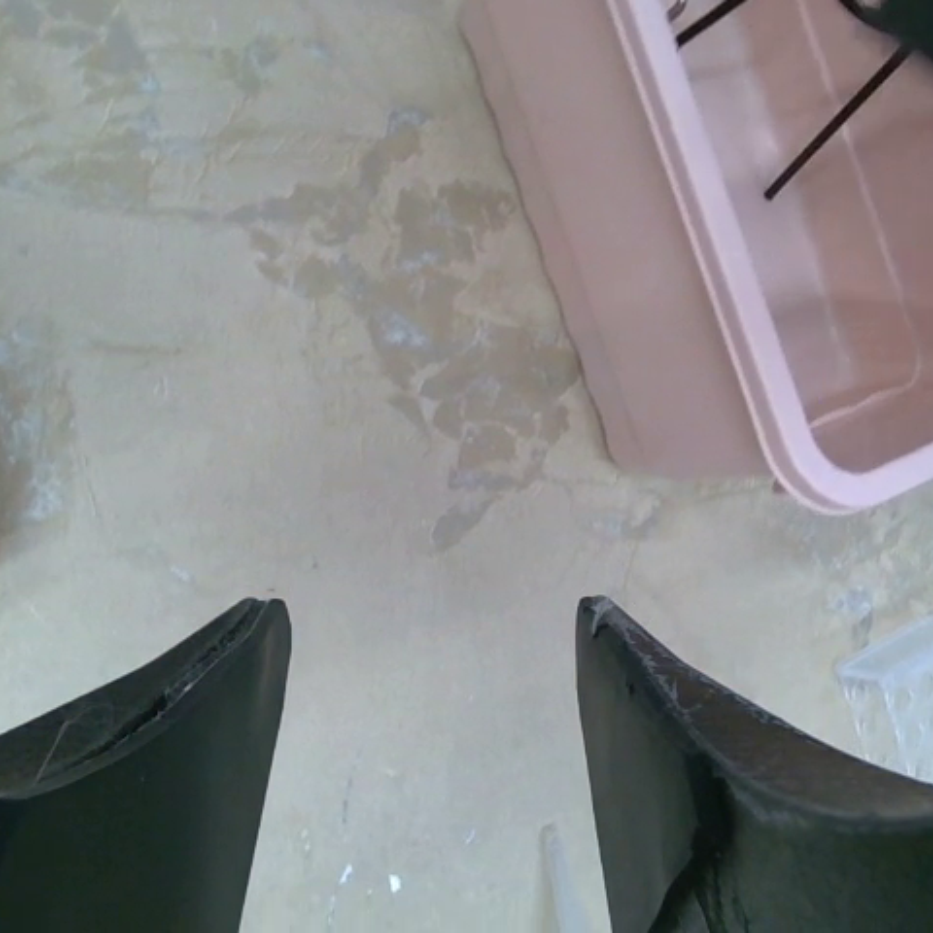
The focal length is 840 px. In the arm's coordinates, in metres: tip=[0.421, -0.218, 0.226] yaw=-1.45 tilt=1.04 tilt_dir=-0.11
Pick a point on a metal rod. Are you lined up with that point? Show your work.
Metal rod: at (801, 156)
Where the gripper would land if it went straight down: (265, 613)
Gap right in the picture ≈ 0.254 m
Gap up in the picture ≈ 0.233 m
Picture right, in the arm's axes = (cos(yaw), sin(yaw)) = (cos(-1.45), sin(-1.45)) = (0.121, -0.993)
Picture up, in the arm's axes = (-sin(yaw), cos(yaw)) = (0.993, 0.121)
Move = gap right × picture right + gap up × picture up = 0.254 × (0.121, -0.993) + 0.233 × (0.993, 0.121) = (0.262, -0.224) m
Target = tip + move = (0.421, -0.218) + (0.262, -0.224) = (0.683, -0.442) m
Length of the move = √(0.262² + (-0.224)²) = 0.345 m
Lined up (within 0.02 m)? 0.345 ≥ 0.02, so no
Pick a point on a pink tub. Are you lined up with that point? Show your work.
Pink tub: at (829, 335)
Where the gripper would land if it went straight down: (265, 613)
Gap right in the picture ≈ 0.296 m
Gap up in the picture ≈ 0.152 m
Picture right, in the arm's axes = (cos(yaw), sin(yaw)) = (cos(-1.45), sin(-1.45)) = (0.121, -0.993)
Picture up, in the arm's axes = (-sin(yaw), cos(yaw)) = (0.993, 0.121)
Move = gap right × picture right + gap up × picture up = 0.296 × (0.121, -0.993) + 0.152 × (0.993, 0.121) = (0.187, -0.276) m
Target = tip + move = (0.421, -0.218) + (0.187, -0.276) = (0.608, -0.494) m
Length of the move = √(0.187² + (-0.276)²) = 0.333 m
Lined up (within 0.02 m)? 0.333 ≥ 0.02, so no
